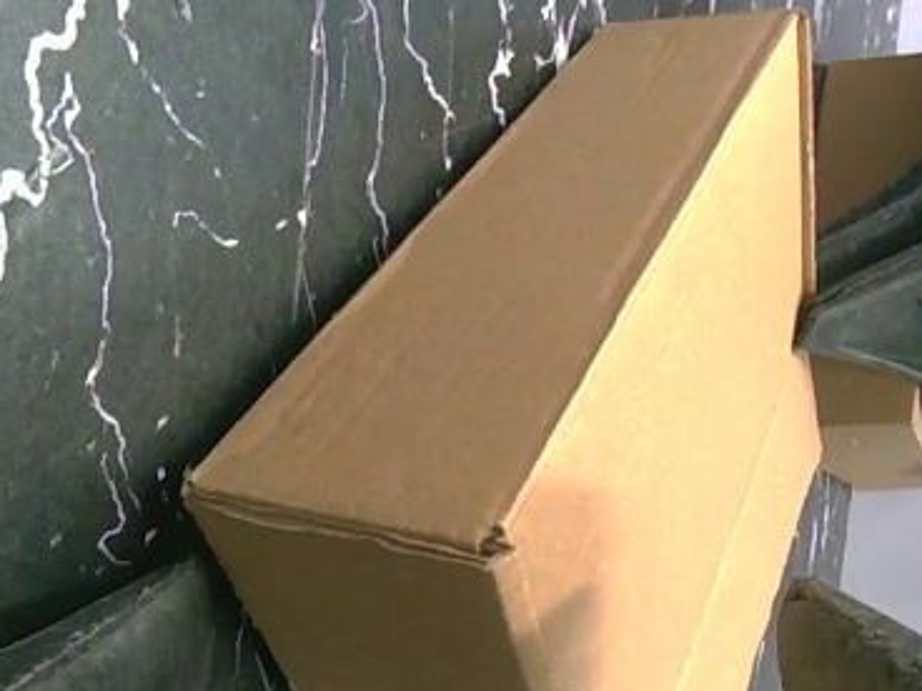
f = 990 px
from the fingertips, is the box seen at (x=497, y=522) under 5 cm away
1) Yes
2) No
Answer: 1) Yes
